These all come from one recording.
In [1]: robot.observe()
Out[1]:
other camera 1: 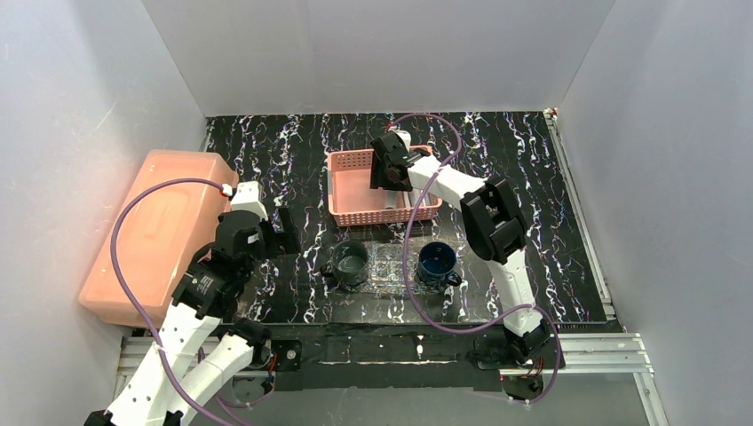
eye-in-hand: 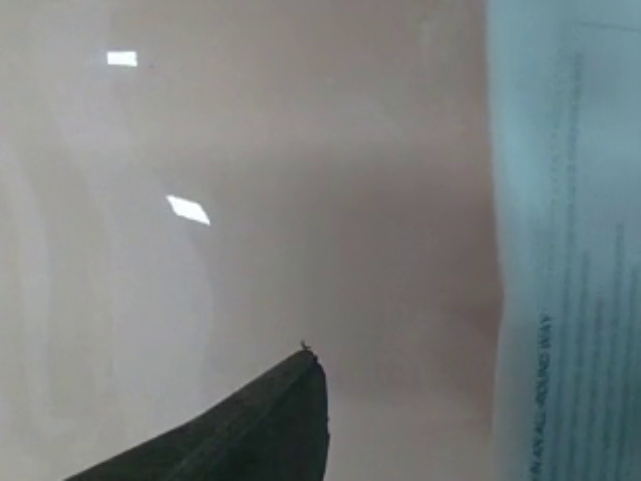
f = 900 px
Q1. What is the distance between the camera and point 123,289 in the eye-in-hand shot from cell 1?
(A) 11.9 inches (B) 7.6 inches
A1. B

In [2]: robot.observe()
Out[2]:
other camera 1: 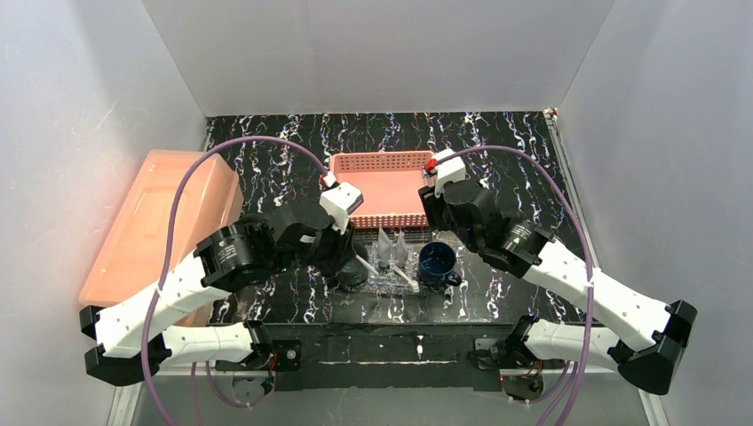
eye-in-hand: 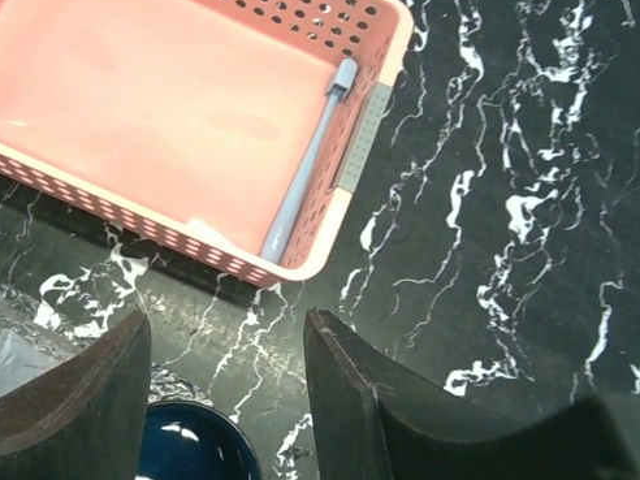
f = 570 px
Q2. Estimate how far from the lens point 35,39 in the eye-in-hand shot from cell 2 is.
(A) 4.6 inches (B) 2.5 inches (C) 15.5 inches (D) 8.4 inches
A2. C

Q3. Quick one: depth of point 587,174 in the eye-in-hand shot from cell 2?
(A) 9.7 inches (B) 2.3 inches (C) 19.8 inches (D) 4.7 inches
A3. C

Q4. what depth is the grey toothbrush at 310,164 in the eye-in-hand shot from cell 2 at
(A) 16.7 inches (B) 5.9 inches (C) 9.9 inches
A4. A

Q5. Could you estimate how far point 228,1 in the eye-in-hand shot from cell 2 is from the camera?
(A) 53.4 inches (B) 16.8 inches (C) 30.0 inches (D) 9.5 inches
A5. B

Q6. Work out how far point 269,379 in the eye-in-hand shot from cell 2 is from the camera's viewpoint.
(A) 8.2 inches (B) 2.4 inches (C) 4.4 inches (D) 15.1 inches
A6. D

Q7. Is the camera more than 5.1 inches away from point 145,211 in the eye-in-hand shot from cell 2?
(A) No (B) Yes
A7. B

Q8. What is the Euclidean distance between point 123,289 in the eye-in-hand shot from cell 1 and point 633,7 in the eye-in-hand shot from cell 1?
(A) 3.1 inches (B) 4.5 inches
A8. B

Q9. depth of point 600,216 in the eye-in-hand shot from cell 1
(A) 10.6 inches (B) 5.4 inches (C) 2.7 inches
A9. B

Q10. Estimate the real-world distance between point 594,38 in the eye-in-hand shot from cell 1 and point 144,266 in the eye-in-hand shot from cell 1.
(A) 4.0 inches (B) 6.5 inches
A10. A

